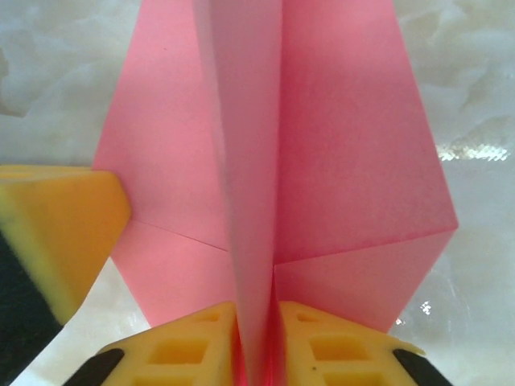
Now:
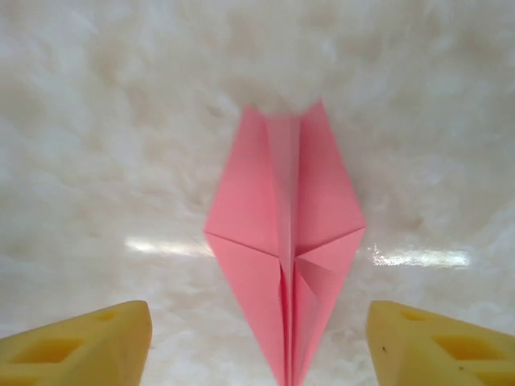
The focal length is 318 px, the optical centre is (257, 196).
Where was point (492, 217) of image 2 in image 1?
out of view
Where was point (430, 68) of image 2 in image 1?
out of view
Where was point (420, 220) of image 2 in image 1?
out of view
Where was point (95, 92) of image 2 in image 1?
out of view
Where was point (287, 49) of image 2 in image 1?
out of view
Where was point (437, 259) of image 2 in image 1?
out of view
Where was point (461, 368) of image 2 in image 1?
on the gripper
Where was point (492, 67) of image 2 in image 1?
out of view
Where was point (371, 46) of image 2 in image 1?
out of view
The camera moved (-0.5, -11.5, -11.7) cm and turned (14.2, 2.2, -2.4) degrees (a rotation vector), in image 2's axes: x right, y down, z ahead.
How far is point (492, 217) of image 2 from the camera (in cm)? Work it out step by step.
In image 1: out of view, so can't triangulate
Depth ≈ 20.8 cm
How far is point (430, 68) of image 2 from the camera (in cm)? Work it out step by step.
In image 1: out of view, so can't triangulate
Depth ≈ 22.2 cm
